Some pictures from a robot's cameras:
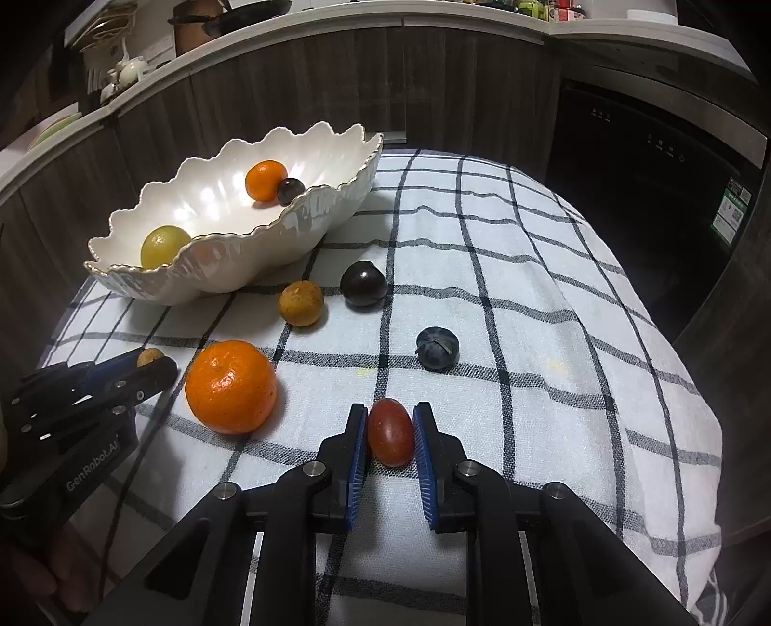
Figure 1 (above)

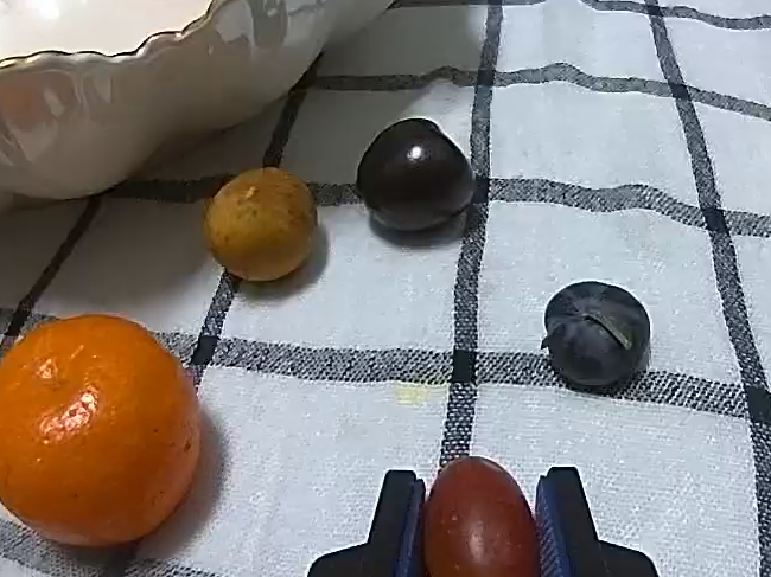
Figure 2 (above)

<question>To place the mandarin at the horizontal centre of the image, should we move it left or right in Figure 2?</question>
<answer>right</answer>
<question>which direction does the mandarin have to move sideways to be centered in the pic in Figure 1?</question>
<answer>right</answer>
